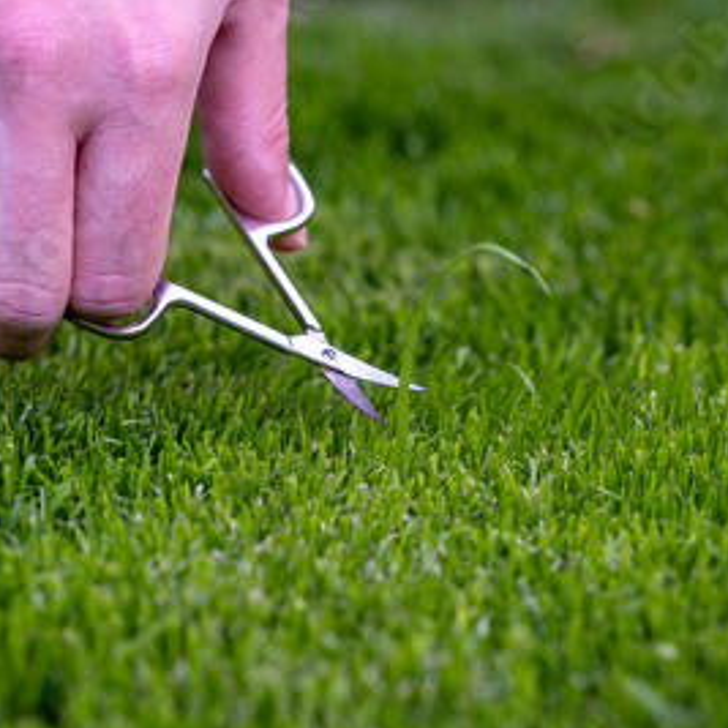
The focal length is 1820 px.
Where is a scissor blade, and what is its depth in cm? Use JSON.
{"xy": [339, 361], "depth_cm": 36.1}
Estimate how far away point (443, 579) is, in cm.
31.4
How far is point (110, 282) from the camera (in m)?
0.317
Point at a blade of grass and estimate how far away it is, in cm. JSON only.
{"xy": [423, 312], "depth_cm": 37.9}
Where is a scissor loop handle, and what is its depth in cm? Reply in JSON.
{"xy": [260, 224], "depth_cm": 36.7}
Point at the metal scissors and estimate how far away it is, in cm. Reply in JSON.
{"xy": [254, 328], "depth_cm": 35.5}
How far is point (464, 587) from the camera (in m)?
0.315
